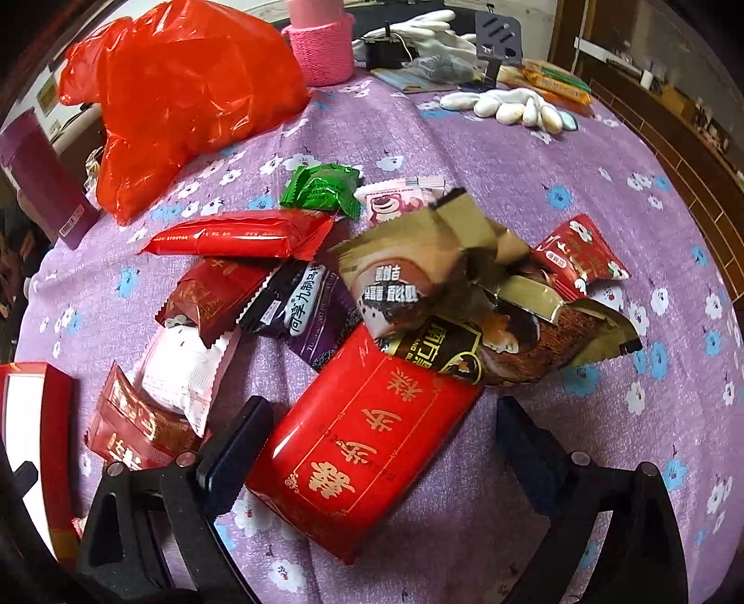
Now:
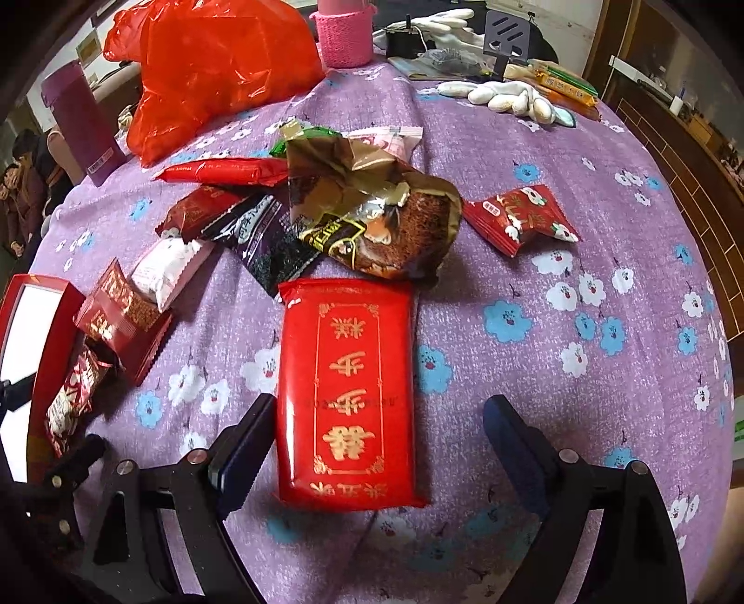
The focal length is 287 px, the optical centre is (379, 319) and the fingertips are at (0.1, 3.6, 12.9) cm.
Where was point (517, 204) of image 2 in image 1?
[577, 250]
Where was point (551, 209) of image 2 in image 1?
[599, 245]
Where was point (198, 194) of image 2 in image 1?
[207, 275]
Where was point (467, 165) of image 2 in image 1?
[503, 198]
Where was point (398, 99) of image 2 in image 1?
[408, 120]
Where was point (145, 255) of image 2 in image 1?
[149, 350]
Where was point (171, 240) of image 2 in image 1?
[180, 332]
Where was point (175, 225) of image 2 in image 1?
[181, 313]
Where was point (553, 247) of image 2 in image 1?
[604, 285]
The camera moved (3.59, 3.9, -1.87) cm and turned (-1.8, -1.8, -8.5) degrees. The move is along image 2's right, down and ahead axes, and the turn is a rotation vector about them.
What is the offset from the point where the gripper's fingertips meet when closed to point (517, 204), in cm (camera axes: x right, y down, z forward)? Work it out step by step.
In image 1: (577, 250)
Lens distortion: too large to triangulate
Depth by eye ≈ 13.6 cm
Right of the camera ≈ 7.7 cm
Down from the camera ≈ -6.3 cm
Offset = (right, down, depth) - fingertips = (7.7, -6.3, 13.6) - (0.1, 3.6, 12.9) = (7.6, -9.9, 0.7) cm
Would the fingertips close on that exact spot? no
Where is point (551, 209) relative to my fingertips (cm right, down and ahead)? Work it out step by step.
In image 1: (599, 245)
Lens distortion: too large to triangulate
Depth by eye ≈ 14.4 cm
Right of the camera ≈ 10.6 cm
Down from the camera ≈ -6.7 cm
Offset = (right, down, depth) - fingertips = (10.6, -6.7, 14.4) - (0.1, 3.6, 12.9) = (10.5, -10.3, 1.5) cm
Would the fingertips close on that exact spot? no
